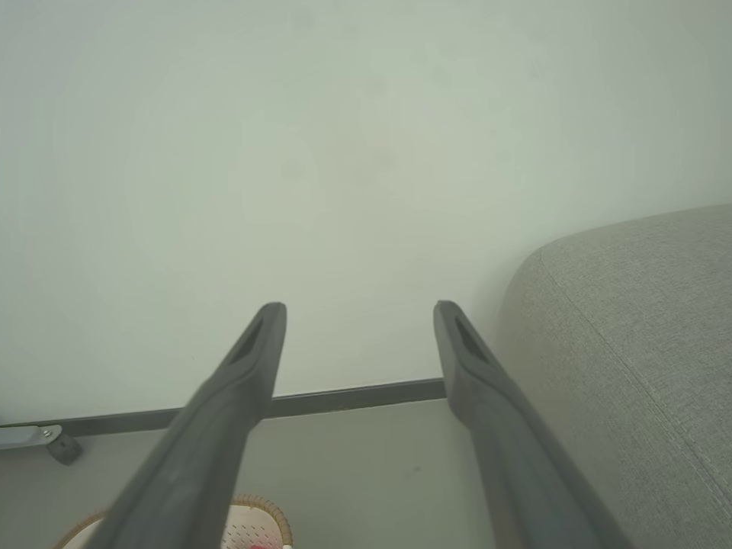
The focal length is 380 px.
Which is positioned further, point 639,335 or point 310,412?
point 310,412

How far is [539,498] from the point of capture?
0.052 meters

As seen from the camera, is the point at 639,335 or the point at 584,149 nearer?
the point at 639,335

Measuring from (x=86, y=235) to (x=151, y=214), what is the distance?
110 mm

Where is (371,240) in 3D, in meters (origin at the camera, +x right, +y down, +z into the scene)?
(0.008, -0.046, 0.512)

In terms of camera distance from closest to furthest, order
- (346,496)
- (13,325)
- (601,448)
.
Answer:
(601,448), (346,496), (13,325)

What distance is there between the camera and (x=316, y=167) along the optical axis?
46.9 centimetres

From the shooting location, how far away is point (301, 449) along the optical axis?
24.18 inches

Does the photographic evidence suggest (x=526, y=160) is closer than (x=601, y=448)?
No

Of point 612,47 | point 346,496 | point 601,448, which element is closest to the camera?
point 601,448

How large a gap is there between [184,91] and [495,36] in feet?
1.127

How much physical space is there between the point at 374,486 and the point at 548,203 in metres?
0.469

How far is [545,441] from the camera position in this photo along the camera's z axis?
62 millimetres

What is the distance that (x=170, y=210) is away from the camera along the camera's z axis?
504 millimetres

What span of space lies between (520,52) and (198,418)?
464 mm

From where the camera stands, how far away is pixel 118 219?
0.514m

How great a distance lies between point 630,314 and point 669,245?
0.104 m

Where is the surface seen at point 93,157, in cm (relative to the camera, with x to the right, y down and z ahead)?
(-34.2, -14.7, 47.4)

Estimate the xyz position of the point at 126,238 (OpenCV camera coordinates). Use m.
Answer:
(-0.335, -0.051, 0.526)

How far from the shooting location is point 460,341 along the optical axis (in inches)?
3.46

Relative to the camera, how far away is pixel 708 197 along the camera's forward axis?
456 mm

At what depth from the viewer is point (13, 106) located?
44.7cm

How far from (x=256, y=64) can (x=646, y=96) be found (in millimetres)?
434
